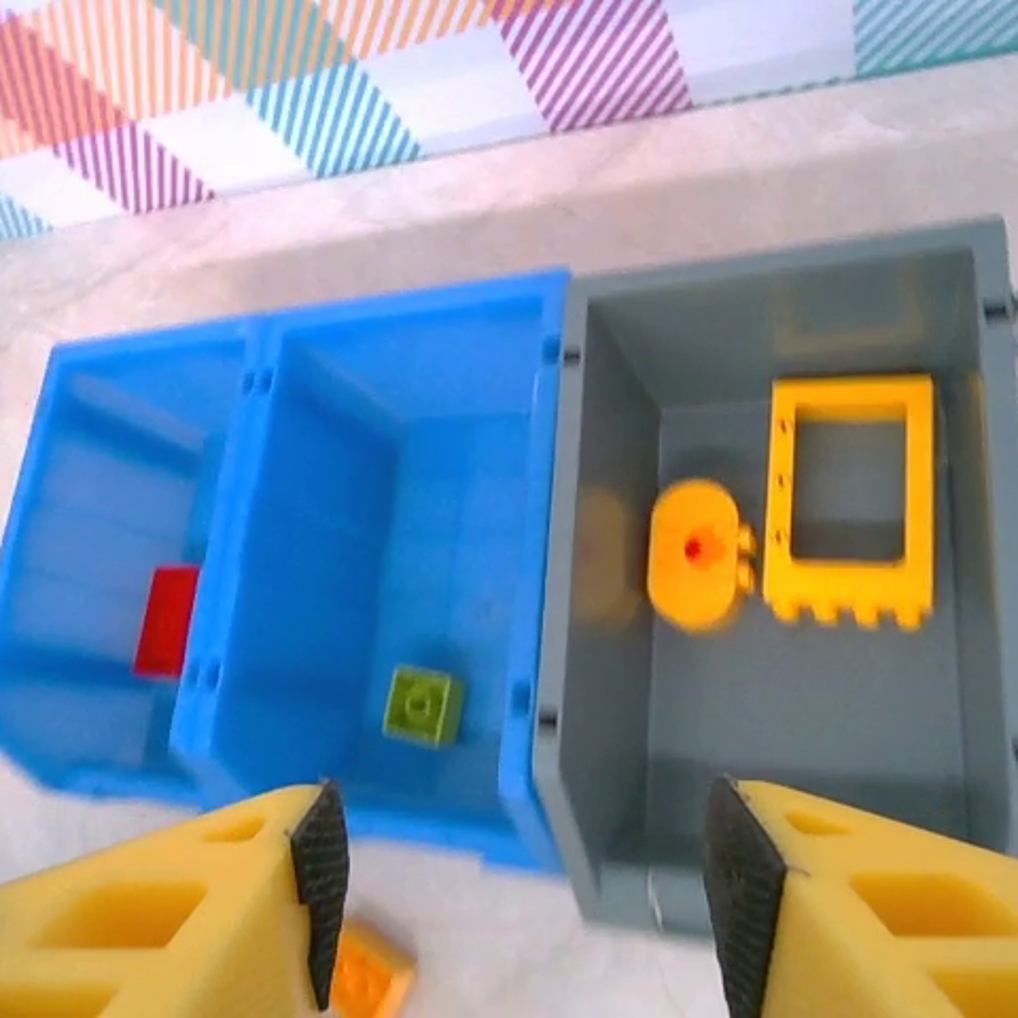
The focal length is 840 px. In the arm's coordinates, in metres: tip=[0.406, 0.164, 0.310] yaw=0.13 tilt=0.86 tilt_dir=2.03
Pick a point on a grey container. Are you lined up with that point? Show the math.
Grey container: pixel (605, 425)
Spot straight below the gripper: (774, 809)
Gap right in the image ≈ -0.041 m
Gap up in the image ≈ 0.149 m
Image right, in the arm's axes = (cos(yaw), sin(yaw)) = (cos(0.13), sin(0.13)) = (0.992, 0.130)
Image up, in the arm's axes = (-sin(yaw), cos(yaw)) = (-0.130, 0.992)
Move = gap right × image right + gap up × image up = -0.041 × (0.992, 0.130) + 0.149 × (-0.130, 0.992) = (-0.060, 0.142) m
Goal = tip + move = (0.406, 0.164) + (-0.060, 0.142) = (0.346, 0.306) m
Distance to move = √((-0.060)² + 0.142²) = 0.154 m
Lined up (within 0.02 m)? 0.154 ≥ 0.02, so no
